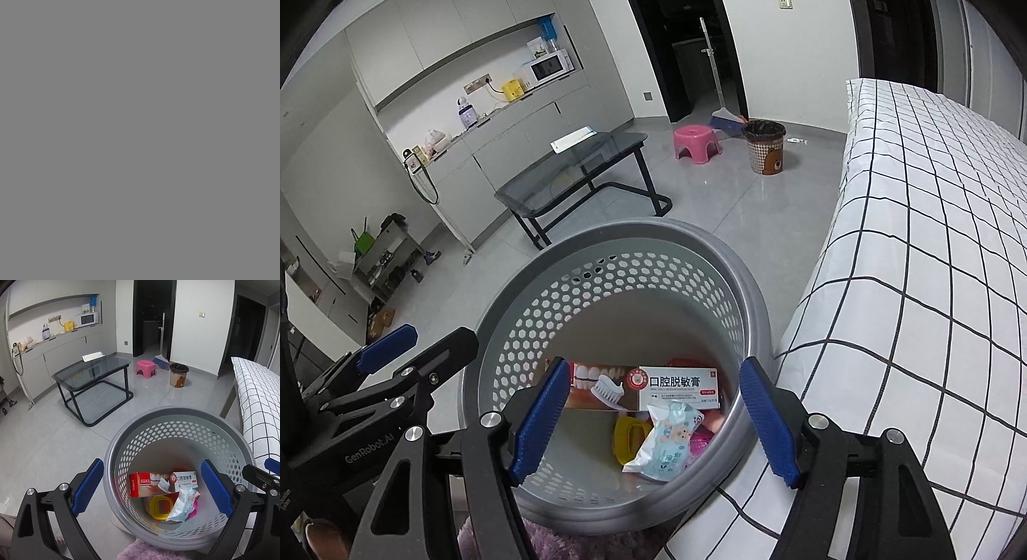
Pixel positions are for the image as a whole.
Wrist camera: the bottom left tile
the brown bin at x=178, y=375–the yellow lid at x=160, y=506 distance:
151 centimeters.
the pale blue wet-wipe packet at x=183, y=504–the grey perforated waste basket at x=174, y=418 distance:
21 centimeters.
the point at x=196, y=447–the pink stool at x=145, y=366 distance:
166 centimeters.
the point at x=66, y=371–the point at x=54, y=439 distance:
72 centimeters.
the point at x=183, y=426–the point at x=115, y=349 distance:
290 centimeters.
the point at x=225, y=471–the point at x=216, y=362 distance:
215 centimeters.
